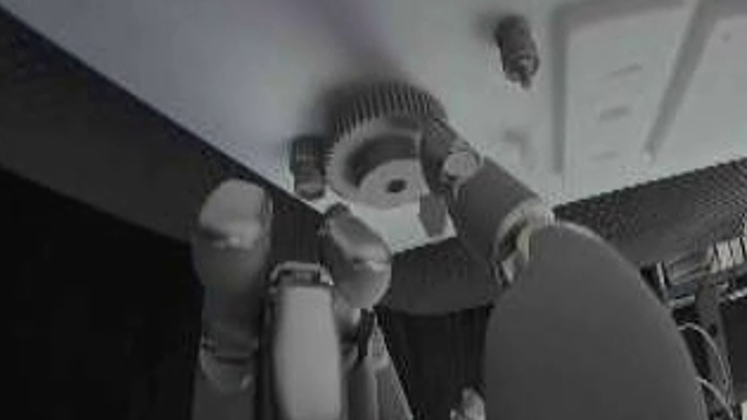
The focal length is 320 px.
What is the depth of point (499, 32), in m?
0.103
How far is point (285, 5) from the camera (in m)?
0.086
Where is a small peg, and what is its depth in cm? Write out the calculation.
Location: (518, 48)
Opposite edges: (507, 15), (529, 87)
Apparent span = √((529 - 507)² + (87 - 15)²) = 75 px
True span ≈ 2.4 cm
Depth = focal length · true span / apparent span = 320 · 2.4 / 75 = 10.2 cm
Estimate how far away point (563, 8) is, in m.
0.095
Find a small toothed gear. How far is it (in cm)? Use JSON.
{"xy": [382, 141], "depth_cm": 13.1}
